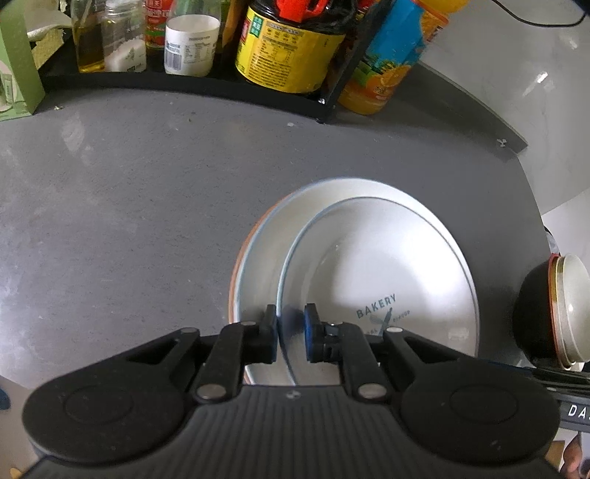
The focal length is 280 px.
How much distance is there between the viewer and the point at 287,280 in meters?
0.162

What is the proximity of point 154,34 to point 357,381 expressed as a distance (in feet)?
1.134

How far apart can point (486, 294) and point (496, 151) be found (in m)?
0.382

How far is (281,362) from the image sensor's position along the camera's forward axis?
0.454 ft

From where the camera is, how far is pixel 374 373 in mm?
67

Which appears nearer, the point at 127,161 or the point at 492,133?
the point at 127,161

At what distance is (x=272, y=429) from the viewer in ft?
0.155

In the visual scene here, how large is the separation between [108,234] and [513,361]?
493 mm

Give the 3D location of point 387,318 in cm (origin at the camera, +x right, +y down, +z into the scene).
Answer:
(7.2, 5.5, 19.5)

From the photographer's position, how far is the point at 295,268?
169mm

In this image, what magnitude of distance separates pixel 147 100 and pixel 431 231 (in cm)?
30.0

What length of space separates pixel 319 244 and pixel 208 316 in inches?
3.62

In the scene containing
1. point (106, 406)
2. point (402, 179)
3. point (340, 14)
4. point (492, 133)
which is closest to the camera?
point (106, 406)

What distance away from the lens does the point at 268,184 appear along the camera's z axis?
0.770 feet

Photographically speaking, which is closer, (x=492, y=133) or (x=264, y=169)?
(x=264, y=169)

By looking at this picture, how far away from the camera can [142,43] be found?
195 millimetres

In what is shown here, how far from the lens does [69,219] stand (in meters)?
0.167

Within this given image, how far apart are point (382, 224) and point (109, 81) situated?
0.312 m

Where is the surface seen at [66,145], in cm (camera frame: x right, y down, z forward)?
(-21.8, -9.7, 18.4)

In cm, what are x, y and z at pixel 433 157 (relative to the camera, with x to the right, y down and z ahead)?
(20.1, -12.4, 33.7)

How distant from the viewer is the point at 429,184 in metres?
0.311

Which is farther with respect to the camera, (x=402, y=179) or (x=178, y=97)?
(x=402, y=179)

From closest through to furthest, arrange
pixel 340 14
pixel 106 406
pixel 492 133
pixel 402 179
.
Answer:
pixel 106 406
pixel 340 14
pixel 402 179
pixel 492 133
